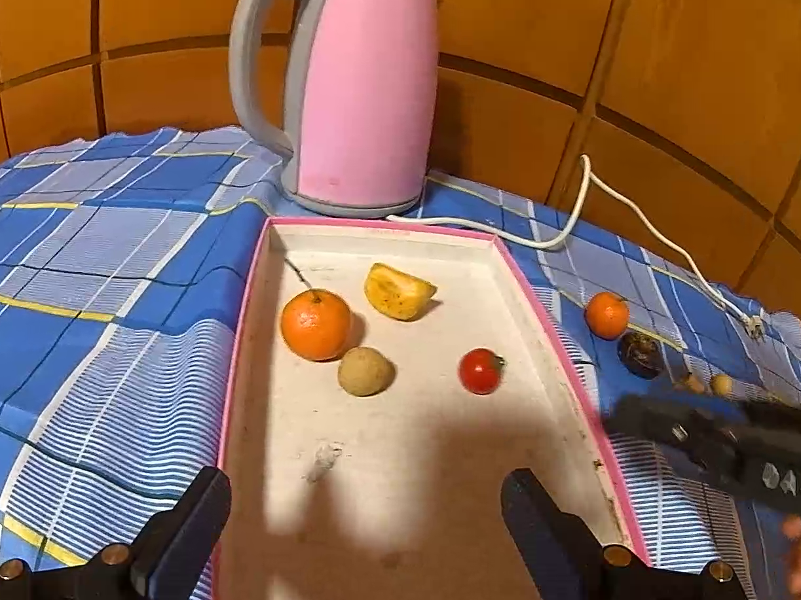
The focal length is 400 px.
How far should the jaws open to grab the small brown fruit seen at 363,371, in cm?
2.7 cm
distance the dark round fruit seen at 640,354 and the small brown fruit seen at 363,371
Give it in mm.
228 mm
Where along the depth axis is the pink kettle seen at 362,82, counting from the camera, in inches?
10.4 in
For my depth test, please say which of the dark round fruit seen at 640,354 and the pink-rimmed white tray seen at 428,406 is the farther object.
the dark round fruit
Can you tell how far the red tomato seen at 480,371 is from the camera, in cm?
21.6 cm
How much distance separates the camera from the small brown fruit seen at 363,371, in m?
0.207 m
